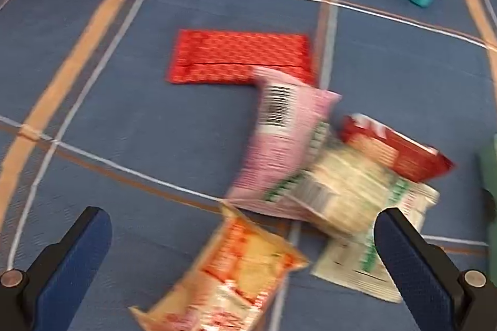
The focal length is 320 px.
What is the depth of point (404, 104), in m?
0.252
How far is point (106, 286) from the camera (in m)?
0.182
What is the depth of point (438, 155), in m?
0.185
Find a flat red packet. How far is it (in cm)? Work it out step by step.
Position in the image: (242, 57)
Opposite edges: (172, 56), (312, 58)
Size in pixels = √((312 − 172)² + (58 − 56)²) = 140 px
Actual size ≈ 12.2 cm
Distance = focal length × actual size ÷ size in pixels = 320 × 12.2 ÷ 140 = 27.9 cm
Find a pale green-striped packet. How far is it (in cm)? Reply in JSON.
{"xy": [347, 187], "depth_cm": 17.6}
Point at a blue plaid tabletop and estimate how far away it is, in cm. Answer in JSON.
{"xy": [42, 84], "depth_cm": 26.9}
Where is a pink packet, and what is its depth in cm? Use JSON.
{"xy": [282, 147], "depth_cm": 20.0}
